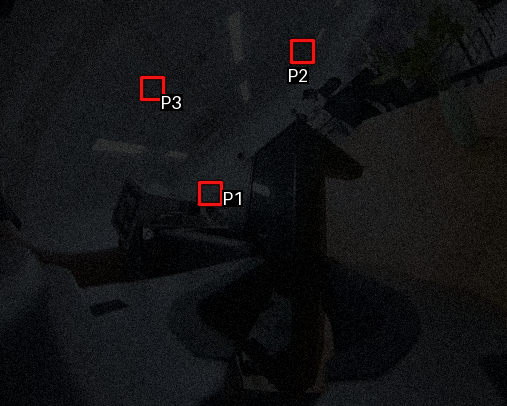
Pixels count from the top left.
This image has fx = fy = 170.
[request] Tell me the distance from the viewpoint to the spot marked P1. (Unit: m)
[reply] roughly 5.25 m
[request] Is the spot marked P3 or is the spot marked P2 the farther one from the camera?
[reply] the spot marked P2
